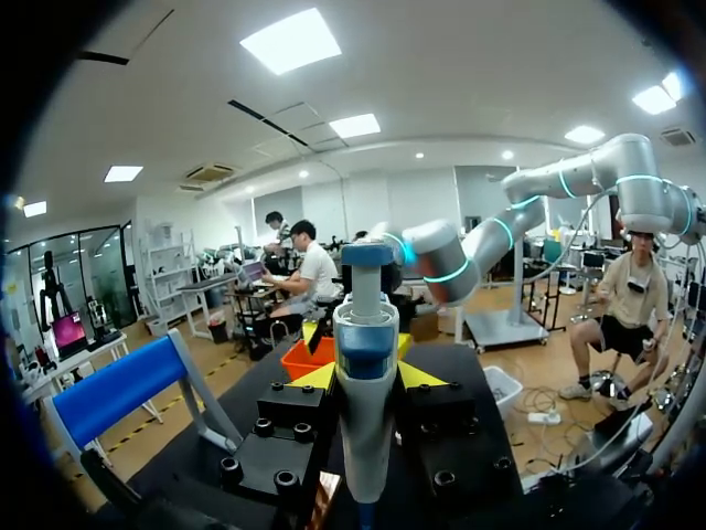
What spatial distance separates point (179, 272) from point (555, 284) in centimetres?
728.4

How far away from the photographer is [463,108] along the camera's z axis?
7.168 ft

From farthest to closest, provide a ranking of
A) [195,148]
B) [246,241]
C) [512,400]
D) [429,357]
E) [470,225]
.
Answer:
1. [246,241]
2. [470,225]
3. [195,148]
4. [512,400]
5. [429,357]

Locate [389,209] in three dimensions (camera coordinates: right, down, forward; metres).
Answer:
(0.601, -1.512, 5.158)

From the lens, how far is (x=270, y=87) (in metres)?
1.495

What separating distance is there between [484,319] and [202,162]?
4475 millimetres

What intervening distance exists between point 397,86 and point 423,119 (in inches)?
38.53

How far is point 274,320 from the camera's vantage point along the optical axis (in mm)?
1250

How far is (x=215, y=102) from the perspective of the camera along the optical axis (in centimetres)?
140.3

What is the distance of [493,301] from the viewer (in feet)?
10.348

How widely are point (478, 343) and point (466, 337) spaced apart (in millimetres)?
374

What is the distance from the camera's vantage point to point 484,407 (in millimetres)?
396

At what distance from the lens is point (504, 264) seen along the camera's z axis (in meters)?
3.859

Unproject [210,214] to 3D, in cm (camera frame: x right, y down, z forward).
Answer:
(-368.0, -146.6, 461.7)

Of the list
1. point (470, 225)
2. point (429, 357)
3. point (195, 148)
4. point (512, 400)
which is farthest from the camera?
point (470, 225)

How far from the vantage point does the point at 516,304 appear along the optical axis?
2.044m

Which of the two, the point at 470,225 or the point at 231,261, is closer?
the point at 231,261

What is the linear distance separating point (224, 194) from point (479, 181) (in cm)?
603.3

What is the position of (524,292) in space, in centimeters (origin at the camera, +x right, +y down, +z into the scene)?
(261.4, 26.4, 315.6)

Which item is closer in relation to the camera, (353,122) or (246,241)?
(353,122)

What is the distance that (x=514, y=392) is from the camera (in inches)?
37.74

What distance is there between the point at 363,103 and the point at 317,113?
1.798 feet

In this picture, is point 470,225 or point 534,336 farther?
point 470,225
